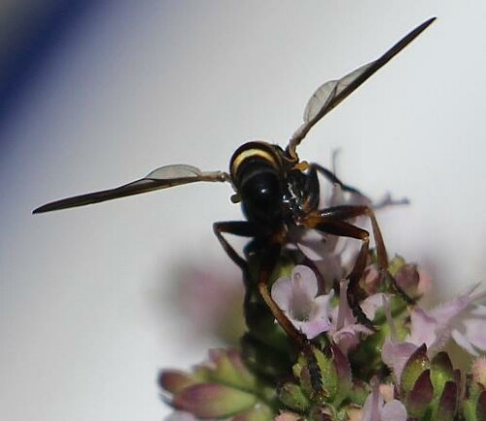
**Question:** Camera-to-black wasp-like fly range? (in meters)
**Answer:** 0.082 meters

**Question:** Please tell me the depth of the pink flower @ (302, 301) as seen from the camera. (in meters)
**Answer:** 0.081 meters

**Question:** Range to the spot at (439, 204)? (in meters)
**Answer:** 0.103 meters

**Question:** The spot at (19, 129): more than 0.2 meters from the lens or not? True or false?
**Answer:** false

